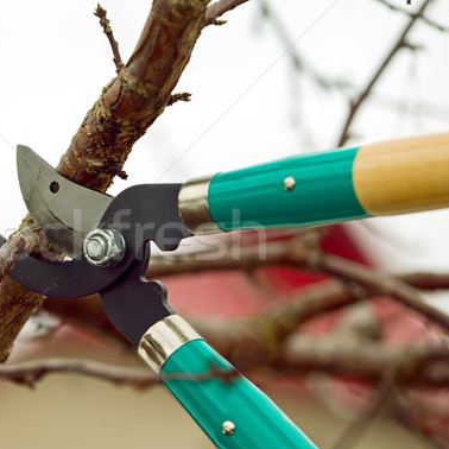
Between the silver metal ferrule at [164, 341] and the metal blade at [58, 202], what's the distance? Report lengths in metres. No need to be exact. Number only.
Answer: 0.09
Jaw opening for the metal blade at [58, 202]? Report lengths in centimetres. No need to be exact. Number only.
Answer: 3
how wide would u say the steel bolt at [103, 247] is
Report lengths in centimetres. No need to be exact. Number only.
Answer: 2
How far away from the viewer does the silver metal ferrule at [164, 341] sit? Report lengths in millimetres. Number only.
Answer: 560
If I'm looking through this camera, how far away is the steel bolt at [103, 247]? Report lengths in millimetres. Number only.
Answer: 570
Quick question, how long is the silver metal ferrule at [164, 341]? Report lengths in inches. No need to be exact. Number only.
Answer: 1
